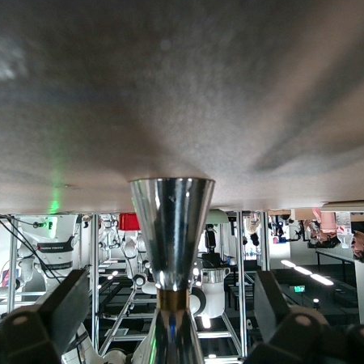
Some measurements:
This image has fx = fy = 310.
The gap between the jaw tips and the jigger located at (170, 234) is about 4.5 centimeters.
